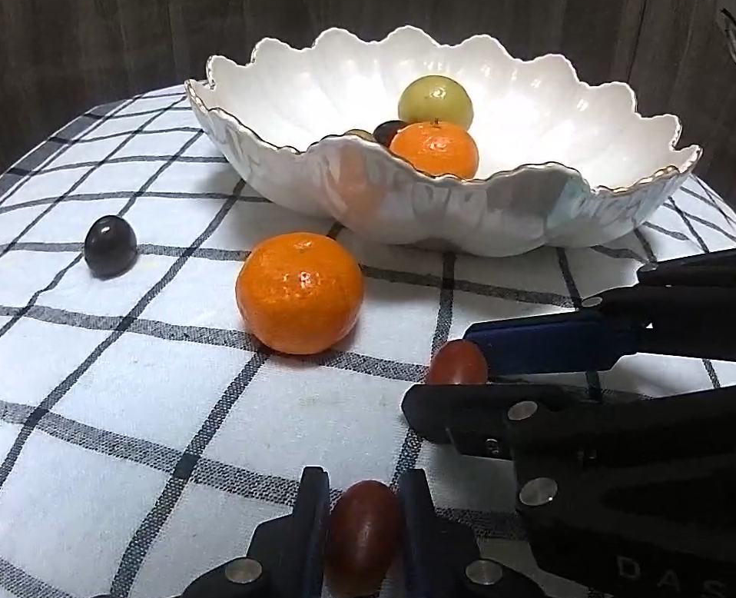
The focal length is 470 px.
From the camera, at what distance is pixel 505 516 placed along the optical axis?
117 mm

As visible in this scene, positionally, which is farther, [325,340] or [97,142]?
[97,142]

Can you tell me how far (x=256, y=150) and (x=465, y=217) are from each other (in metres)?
0.080

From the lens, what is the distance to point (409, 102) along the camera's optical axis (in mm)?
273

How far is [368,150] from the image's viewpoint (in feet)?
0.461

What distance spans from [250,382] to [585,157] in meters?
0.260

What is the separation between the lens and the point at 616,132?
0.272m

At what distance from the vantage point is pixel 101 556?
9.9 centimetres

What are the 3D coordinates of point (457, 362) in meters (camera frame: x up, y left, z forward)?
(-0.019, -0.028, 0.144)

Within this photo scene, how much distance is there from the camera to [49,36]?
0.407 metres

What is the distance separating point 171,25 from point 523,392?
622mm

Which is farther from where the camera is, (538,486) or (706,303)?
(706,303)

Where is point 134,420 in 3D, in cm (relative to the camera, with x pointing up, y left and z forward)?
(-3.7, 7.6, 13.6)

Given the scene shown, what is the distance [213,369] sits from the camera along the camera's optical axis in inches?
6.13

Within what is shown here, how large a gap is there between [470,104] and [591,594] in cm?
26.8

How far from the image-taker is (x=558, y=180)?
0.453 ft

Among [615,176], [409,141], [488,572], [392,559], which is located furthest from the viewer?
[615,176]
